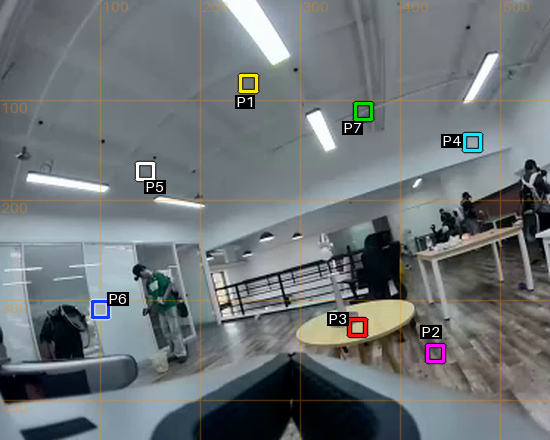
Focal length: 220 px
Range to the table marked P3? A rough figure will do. About 0.9 m.
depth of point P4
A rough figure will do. About 3.6 m.
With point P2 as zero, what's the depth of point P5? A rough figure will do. About 3.1 m.
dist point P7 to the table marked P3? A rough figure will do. About 3.3 m.
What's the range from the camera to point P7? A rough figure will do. About 3.1 m.
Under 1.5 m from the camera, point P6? No.
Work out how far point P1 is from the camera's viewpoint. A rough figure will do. About 3.1 m.
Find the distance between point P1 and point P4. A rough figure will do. About 4.6 m.
